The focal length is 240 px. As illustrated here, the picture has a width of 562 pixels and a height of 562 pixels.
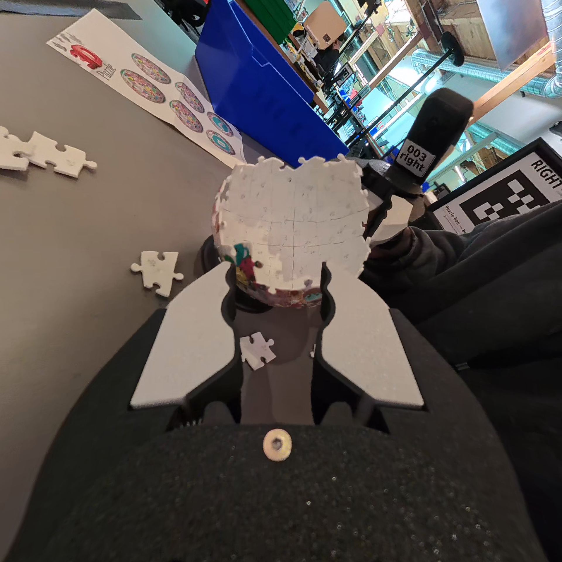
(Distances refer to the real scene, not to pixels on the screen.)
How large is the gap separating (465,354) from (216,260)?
330 millimetres

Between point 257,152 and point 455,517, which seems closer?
point 455,517

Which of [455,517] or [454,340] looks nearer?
[455,517]

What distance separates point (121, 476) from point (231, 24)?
0.501 meters

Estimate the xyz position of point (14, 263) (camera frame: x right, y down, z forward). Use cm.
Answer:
(-13.2, -0.9, 11.7)

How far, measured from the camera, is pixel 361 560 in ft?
0.118

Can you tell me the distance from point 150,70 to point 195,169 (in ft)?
0.539

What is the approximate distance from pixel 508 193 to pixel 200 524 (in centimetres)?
94.6

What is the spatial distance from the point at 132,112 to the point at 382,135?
596.1cm

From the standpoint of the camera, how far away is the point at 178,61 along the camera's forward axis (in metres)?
0.377

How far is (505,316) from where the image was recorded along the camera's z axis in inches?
11.06

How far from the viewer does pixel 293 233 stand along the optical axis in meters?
0.201

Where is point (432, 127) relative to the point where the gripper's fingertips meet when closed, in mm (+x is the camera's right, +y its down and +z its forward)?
(157, -149, 99)

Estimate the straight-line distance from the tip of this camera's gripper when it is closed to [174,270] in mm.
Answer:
87

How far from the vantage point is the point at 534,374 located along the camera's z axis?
25.0 cm

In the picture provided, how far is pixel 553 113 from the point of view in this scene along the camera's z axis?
138.83 inches

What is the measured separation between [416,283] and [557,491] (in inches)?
9.86

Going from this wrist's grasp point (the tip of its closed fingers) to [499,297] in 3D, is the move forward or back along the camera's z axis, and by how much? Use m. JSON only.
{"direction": "forward", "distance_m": 0.149}

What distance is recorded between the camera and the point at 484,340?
0.291 meters

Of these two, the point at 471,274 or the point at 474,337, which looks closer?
the point at 474,337

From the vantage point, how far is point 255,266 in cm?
17.1

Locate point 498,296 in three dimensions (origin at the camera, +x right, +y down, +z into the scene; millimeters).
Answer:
(271, 19, 293)

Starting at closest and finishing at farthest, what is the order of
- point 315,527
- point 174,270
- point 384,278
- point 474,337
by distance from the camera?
point 315,527 < point 174,270 < point 474,337 < point 384,278

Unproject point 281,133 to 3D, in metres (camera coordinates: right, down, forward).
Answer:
(0.000, -0.270, 0.432)

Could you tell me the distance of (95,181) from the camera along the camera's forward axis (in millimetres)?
169

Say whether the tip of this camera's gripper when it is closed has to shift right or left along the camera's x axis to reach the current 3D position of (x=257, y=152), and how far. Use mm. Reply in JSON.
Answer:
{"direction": "left", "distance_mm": 40}

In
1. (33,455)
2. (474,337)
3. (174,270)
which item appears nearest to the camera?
(33,455)
